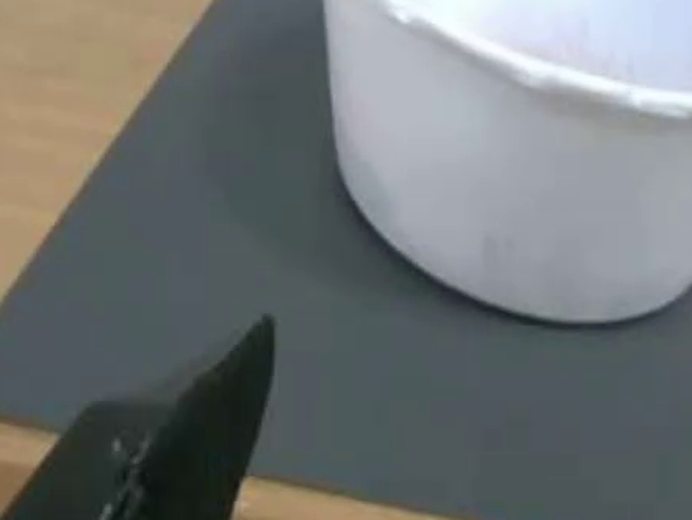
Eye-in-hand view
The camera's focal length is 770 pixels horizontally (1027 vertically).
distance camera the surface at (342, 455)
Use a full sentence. The z-distance from the camera to the surface at (342, 455) is 0.261m.
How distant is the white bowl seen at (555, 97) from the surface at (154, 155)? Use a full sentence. The actual distance between the surface at (154, 155) and the white bowl seen at (555, 97) is close to 0.191m.
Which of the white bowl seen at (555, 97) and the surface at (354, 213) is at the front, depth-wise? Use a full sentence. Of the white bowl seen at (555, 97) and the surface at (354, 213), nearest the camera position is the white bowl seen at (555, 97).
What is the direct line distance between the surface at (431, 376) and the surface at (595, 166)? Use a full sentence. Taking depth into account, the surface at (431, 376) and the surface at (595, 166) are 0.084m apart.
